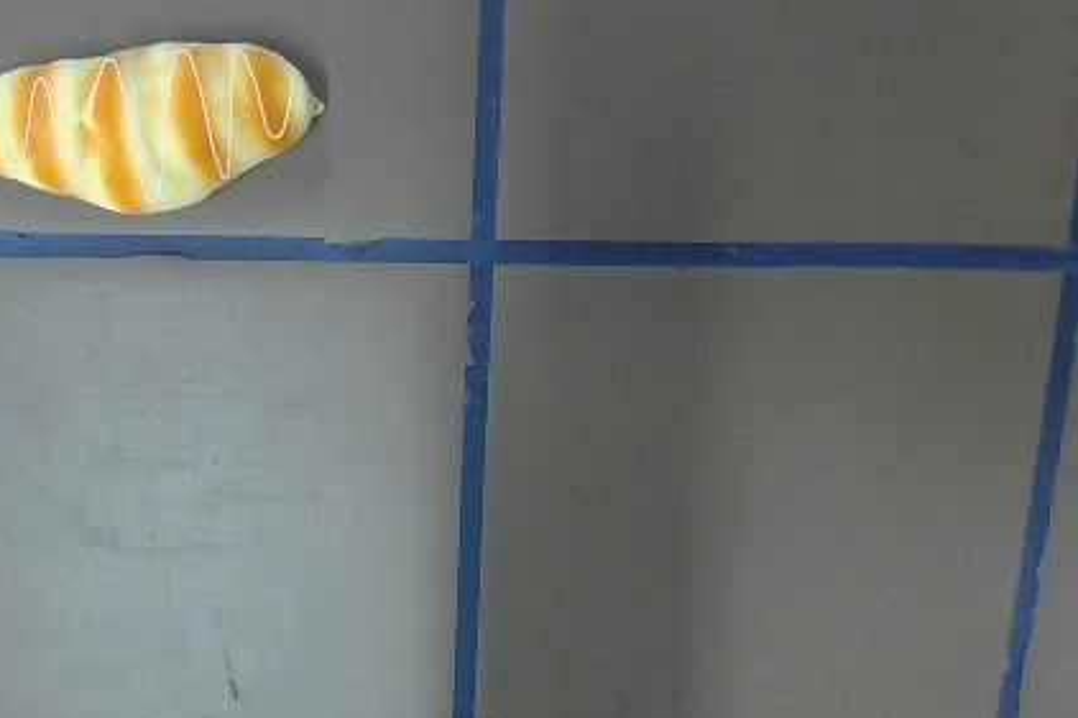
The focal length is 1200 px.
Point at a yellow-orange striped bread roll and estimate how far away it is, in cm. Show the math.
Pixel: (144, 129)
Endpoints: (130, 50), (158, 209)
Apparent size = √((158 − 130)² + (209 − 50)²) = 161 px
Real size ≈ 5.8 cm
Depth = focal length × real size ÷ apparent size = 1200 × 5.8 ÷ 161 = 43.2 cm
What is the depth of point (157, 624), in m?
0.529
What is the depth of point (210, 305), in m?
0.496
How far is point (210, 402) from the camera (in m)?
0.505
